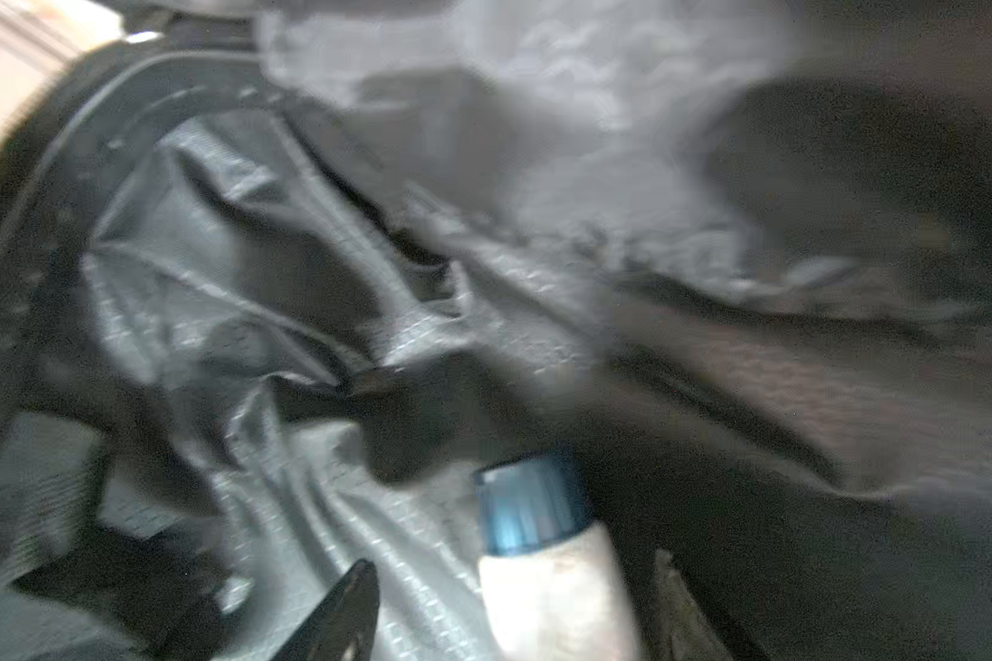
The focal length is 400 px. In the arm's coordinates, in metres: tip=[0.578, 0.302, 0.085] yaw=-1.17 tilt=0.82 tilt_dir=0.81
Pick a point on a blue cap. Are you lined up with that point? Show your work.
Blue cap: at (530, 491)
Going straight down, the gripper lands at: (503, 580)
Error right in the image ≈ 0.008 m
Error up in the image ≈ 0.019 m
Image right, in the arm's axes = (cos(yaw), sin(yaw)) = (cos(-1.17), sin(-1.17)) = (0.390, -0.921)
Image up, in the arm's axes = (-sin(yaw), cos(yaw)) = (0.921, 0.390)
Move = error right × image right + error up × image up = 0.008 × (0.390, -0.921) + 0.019 × (0.921, 0.390) = (0.021, 0.000) m
New position = tip + move = (0.578, 0.302) + (0.021, 0.000) = (0.599, 0.302) m
Length of the move = √(0.021² + 0.000²) = 0.021 m
Lined up (within 0.02 m)? 0.021 ≥ 0.02, so no
